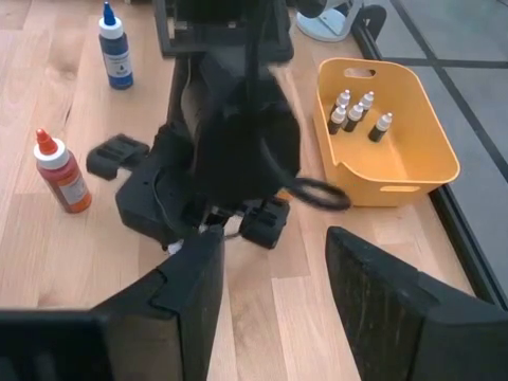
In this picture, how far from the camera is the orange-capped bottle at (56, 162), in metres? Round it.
Looks like 0.32 m.
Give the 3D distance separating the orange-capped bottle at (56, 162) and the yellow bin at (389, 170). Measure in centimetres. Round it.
About 41 cm, straight-line.
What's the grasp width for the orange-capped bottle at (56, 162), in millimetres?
The orange-capped bottle at (56, 162): about 33 mm.
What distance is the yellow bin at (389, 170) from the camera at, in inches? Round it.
19 in, roughly.
